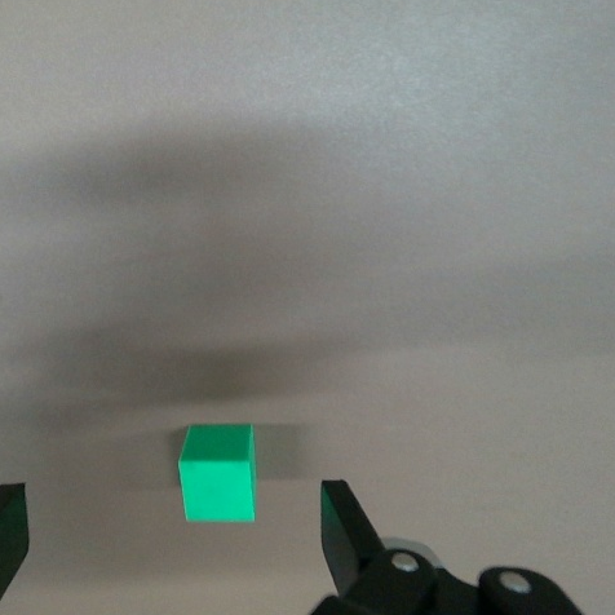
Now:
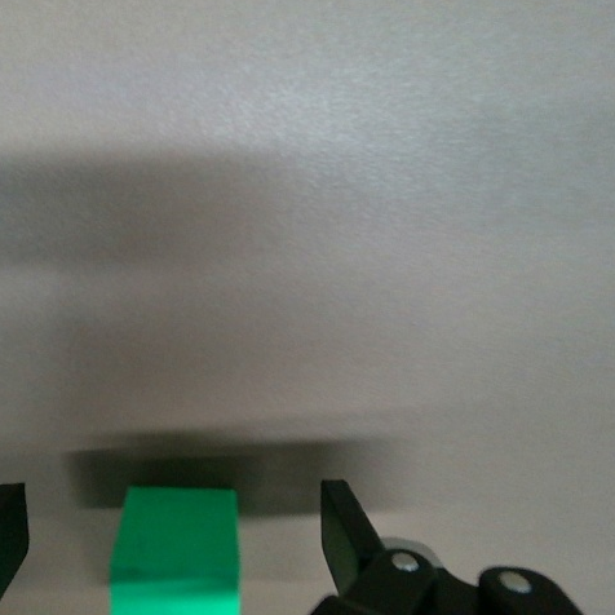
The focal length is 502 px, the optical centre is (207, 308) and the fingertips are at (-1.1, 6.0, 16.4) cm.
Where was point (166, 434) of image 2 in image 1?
[212, 398]
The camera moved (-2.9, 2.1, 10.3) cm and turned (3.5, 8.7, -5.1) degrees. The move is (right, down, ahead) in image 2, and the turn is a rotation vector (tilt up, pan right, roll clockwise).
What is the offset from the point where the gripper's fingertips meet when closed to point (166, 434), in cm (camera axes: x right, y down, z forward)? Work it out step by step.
In image 1: (212, 398)
Lens distortion: small
Without the rotation = (212, 398) rotated by (-3.5, -8.7, 5.1) degrees = (125, 428)
Disparity in x = 125 - 166 = -41 px
Pixels from centre = 125 - 207 = -82 px
Depth = (focal length * move right - pixels from centre * move ahead) / disparity = (502 * (-2.9) - (-82) * 10.3) / (-41) = (-1455.8 - (-844.6)) / (-41) = -611.2 / (-41) = 14.9 cm
Right of the camera = (x - centre x) * depth / focal length = (166 - 207) * 14.9 / 502 = -1.2 cm
Down from the camera = (y - centre y) * depth / focal length = (434 - 308) * 14.9 / 502 = 3.7 cm
From the fingertips = (right, down, depth) - fingertips = (-1.2, 3.7, 14.9) - (-1.1, 6.0, 16.4) = (-0.1, -2.3, -1.5) cm
Is that point where the fingertips would close? no
